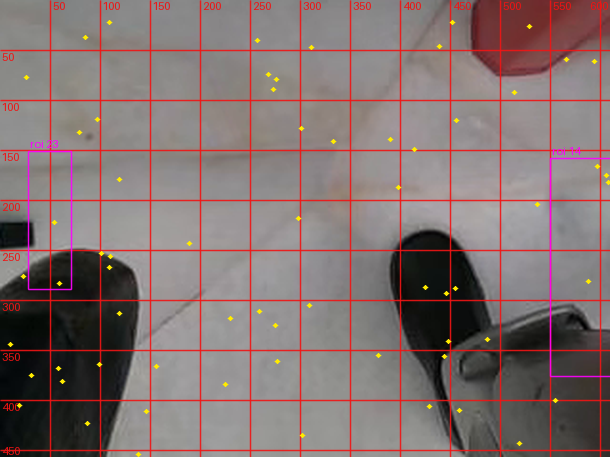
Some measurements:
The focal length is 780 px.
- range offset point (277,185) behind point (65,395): 22.7 in
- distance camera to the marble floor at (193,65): 25.6 in
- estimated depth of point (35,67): 25.9 in
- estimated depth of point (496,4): 22.3 in
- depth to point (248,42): 25.4 in
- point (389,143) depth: 25.3 in
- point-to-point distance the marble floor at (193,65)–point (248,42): 2.0 in
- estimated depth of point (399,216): 25.3 in
